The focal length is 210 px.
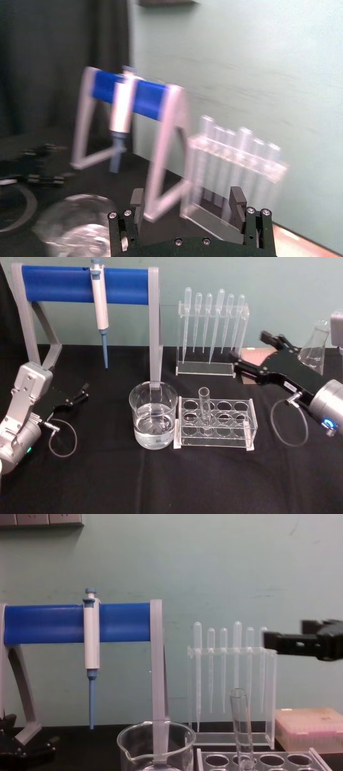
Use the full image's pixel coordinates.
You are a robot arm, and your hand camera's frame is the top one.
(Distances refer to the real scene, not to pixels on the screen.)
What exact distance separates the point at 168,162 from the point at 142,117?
258mm

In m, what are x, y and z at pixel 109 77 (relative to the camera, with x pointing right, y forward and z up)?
(-0.147, 0.505, 0.124)

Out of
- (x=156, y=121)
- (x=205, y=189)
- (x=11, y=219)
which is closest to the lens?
(x=11, y=219)

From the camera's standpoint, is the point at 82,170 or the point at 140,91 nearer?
the point at 140,91

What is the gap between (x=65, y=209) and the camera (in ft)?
1.04

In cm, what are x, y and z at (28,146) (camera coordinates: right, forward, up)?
(-47.1, 69.3, -5.8)

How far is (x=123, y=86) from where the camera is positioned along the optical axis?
427 millimetres

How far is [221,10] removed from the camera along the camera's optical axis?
692 mm

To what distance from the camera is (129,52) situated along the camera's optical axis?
35.05 inches

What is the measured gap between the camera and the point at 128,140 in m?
1.03

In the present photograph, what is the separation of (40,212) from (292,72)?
0.74m

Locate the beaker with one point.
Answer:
(75, 228)

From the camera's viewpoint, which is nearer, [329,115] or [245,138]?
[245,138]

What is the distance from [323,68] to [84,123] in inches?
26.07

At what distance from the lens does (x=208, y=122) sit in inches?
14.47

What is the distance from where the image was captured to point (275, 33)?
614 millimetres

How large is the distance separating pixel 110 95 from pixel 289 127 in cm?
54.2

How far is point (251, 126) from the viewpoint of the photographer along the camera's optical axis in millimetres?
727
